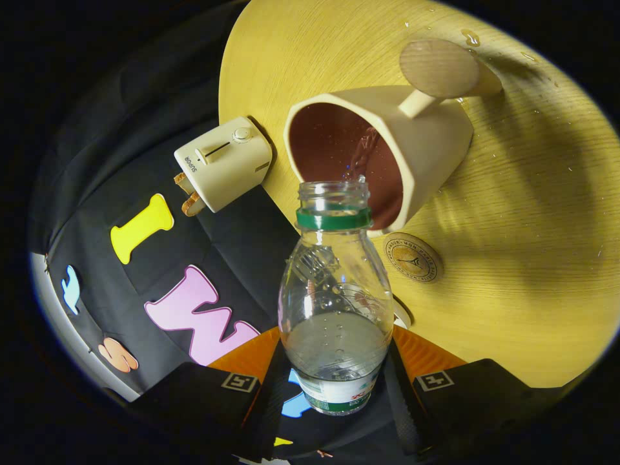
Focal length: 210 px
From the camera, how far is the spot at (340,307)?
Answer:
It's 8.8 centimetres away.
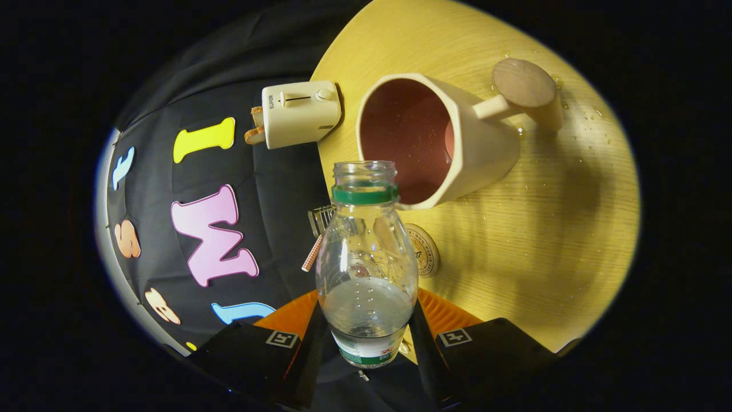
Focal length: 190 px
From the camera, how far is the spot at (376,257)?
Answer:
It's 9.0 centimetres away.
